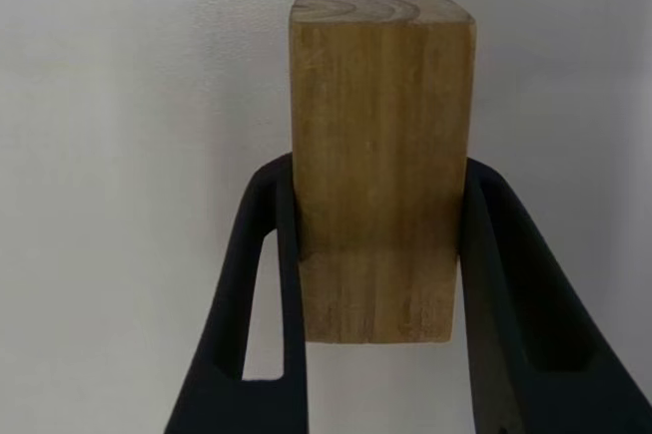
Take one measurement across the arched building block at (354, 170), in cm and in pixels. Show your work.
Physical span ≈ 2.9 cm
Opposite edges: (293, 170), (465, 170)
Span in pixels = 465 - 293 = 172 px
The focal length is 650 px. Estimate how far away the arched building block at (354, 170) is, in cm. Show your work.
Depth = focal length · physical span / span in pixels = 650 · 2.9 / 172 = 11.0 cm
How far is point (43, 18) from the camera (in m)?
0.126
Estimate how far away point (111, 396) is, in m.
0.158
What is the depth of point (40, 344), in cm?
15.4
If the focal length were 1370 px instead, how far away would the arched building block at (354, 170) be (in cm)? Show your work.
Depth = focal length · physical span / span in pixels = 1370 · 2.9 / 172 = 23.1 cm
